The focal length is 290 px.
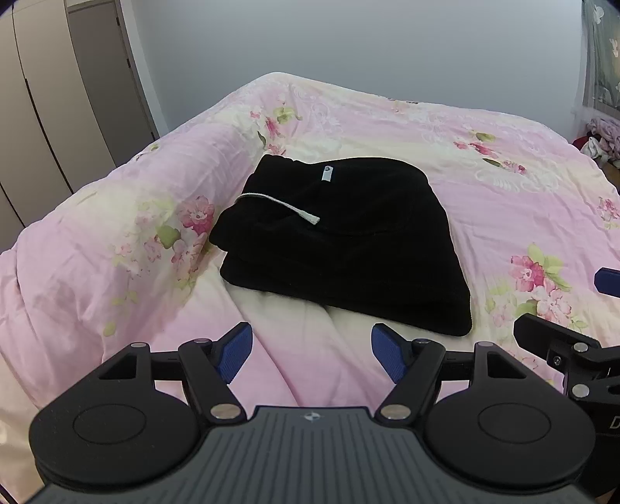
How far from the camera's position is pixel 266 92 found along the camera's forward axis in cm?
76.5

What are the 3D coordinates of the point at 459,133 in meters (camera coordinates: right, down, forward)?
(0.400, -0.339, 0.646)

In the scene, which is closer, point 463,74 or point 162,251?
point 162,251

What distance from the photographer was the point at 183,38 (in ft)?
5.43

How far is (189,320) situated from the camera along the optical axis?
1.127 feet

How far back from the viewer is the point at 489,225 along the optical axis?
0.40m

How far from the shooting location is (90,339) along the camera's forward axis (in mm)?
267

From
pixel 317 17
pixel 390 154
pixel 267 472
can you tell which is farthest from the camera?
pixel 317 17

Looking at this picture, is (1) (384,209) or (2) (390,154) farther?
(2) (390,154)

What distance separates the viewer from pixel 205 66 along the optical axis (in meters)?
1.81

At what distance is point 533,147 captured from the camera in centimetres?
56.5

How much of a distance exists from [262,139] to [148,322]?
0.49m

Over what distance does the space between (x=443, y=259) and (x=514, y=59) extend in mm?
1846

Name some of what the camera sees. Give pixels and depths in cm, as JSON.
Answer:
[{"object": "white drawstring", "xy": [309, 217], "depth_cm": 37.9}, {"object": "pink floral bedspread", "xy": [504, 201], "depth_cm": 43.3}, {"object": "quilt", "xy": [97, 240], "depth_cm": 31.4}]

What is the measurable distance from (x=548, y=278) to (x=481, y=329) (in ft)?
0.50

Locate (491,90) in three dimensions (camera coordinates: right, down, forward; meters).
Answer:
(1.147, -1.076, 1.319)

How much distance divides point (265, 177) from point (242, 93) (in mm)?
540

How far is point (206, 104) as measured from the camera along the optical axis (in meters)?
2.10
